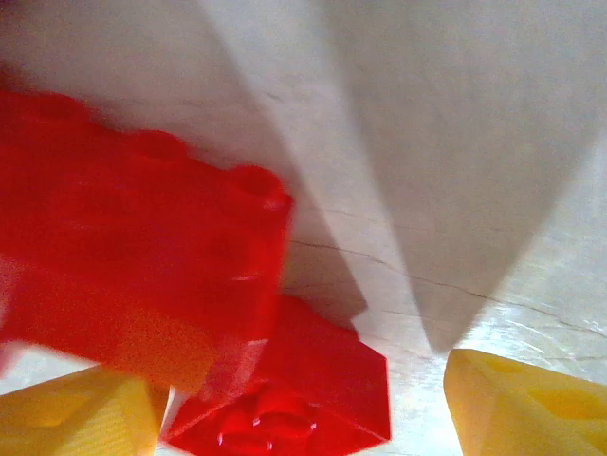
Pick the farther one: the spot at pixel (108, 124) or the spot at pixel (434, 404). The spot at pixel (434, 404)
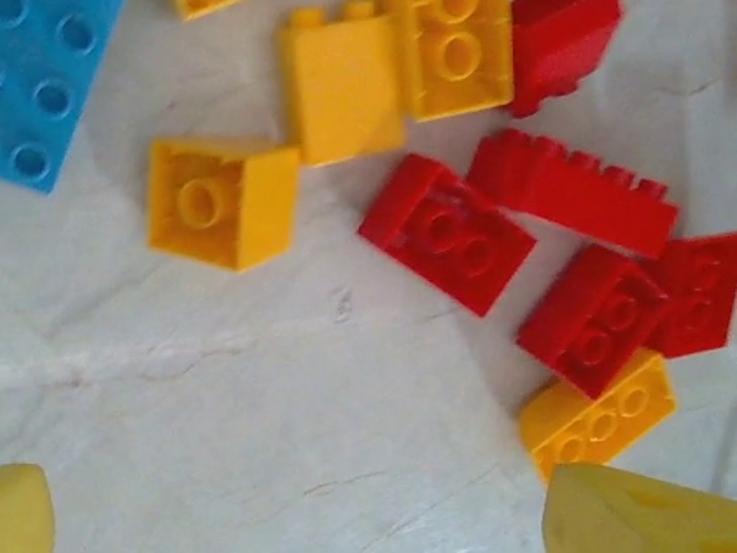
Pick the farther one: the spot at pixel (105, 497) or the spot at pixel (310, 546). The spot at pixel (310, 546)
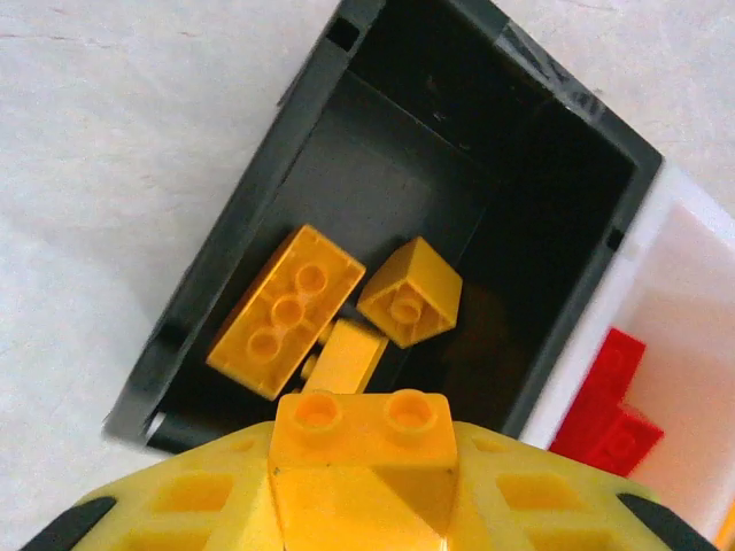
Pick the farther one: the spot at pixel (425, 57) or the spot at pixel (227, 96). The spot at pixel (227, 96)
